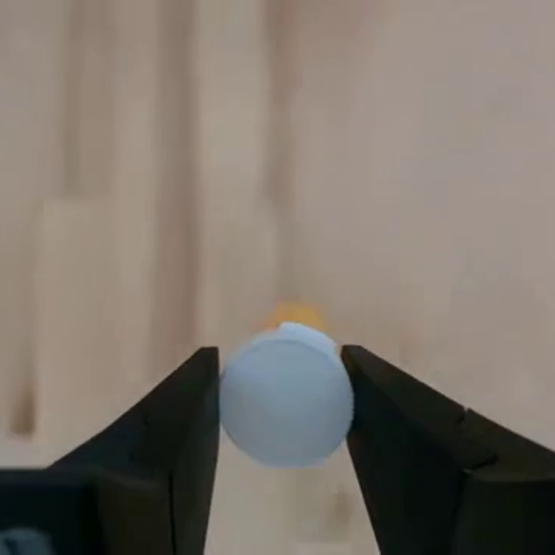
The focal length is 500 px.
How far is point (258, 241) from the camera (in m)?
0.25
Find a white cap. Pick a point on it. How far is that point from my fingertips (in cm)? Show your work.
Where the fingertips would meet: at (277, 365), depth ≈ 10.9 cm
White cap: at (285, 392), depth ≈ 10.1 cm
Forward = object depth - fingertip depth = 10.1 - 10.9 = -0.8 cm
Right of the fingertips ≈ 0.1 cm
Down from the fingertips ≈ 0.4 cm
Total distance = sqrt(forward^2 + right^2 + down^2) = sqrt((-0.8)^2 + 0.1^2 + 0.4^2) = 0.9 cm
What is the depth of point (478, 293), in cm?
22.9
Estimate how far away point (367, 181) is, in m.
0.24
